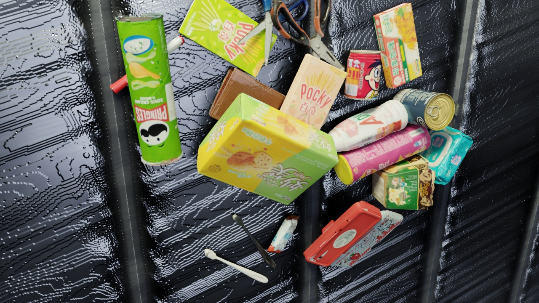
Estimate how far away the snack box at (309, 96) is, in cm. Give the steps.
Edge pixels: (327, 62), (299, 120)
Physical span across the view ~ 12.0 cm
Span in the image = sqrt((327 - 299)**2 + (120 - 62)**2) = 64 px
Focal length ~ 390 px
Distance = focal length * physical span / span in the image = 390 * 12.0 / 64 = 73.1 cm
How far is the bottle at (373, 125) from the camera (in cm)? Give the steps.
Edge pixels: (333, 141), (406, 110)
Physical span across the view ~ 16.7 cm
Span in the image = sqrt((406 - 333)**2 + (141 - 110)**2) = 79 px
Distance = focal length * physical span / span in the image = 390 * 16.7 / 79 = 82.4 cm
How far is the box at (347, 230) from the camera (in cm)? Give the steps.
Edge pixels: (305, 260), (402, 216)
Physical span across the view ~ 23.9 cm
Span in the image = sqrt((402 - 305)**2 + (260 - 216)**2) = 107 px
Distance = focal length * physical span / span in the image = 390 * 23.9 / 107 = 87.1 cm
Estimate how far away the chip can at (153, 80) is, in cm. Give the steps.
Edge pixels: (138, 16), (164, 164)
Physical span across the view ~ 24.2 cm
Span in the image = sqrt((164 - 138)**2 + (164 - 16)**2) = 150 px
Distance = focal length * physical span / span in the image = 390 * 24.2 / 150 = 62.9 cm
